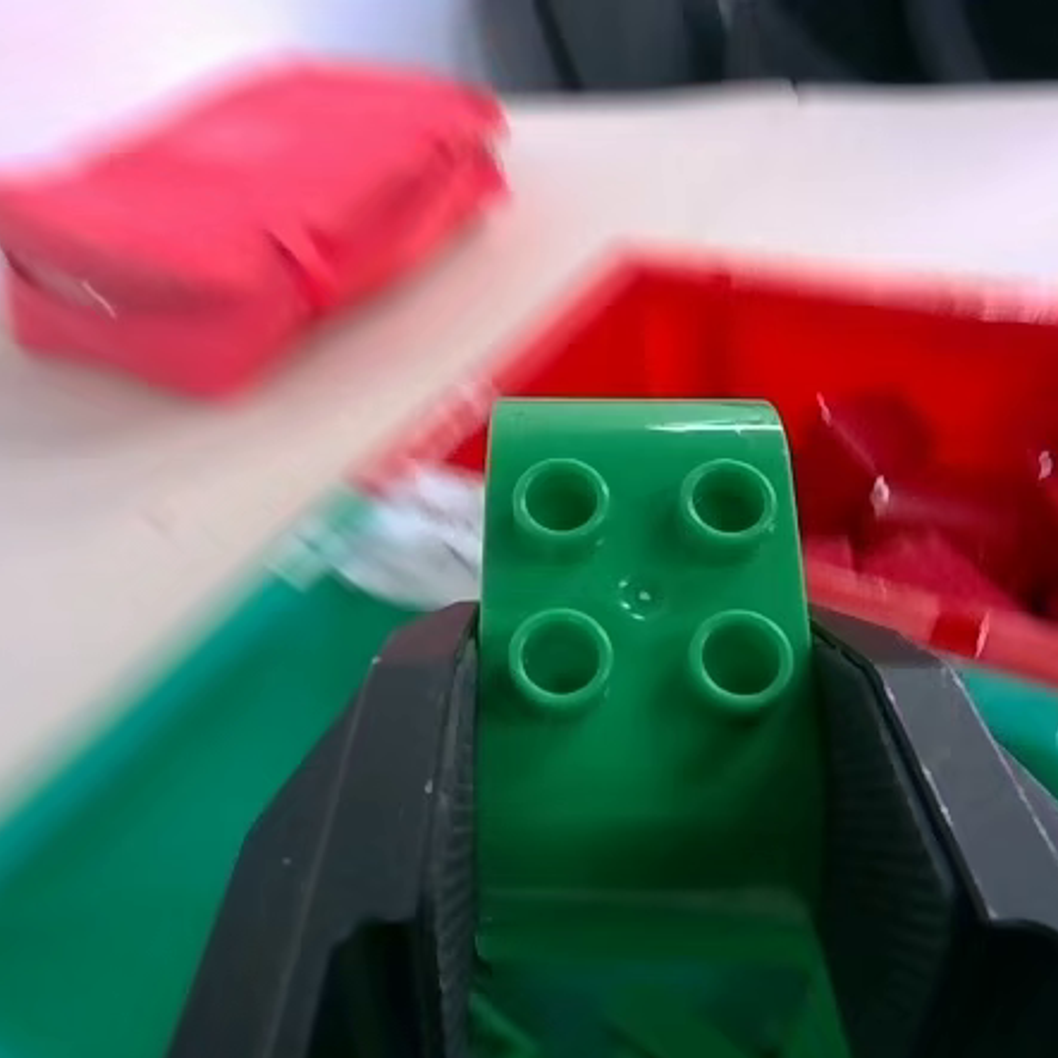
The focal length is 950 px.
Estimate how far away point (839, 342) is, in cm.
24.5
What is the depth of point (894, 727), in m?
0.070
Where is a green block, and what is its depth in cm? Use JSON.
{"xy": [646, 698], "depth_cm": 8.6}
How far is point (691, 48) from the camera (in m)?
0.887
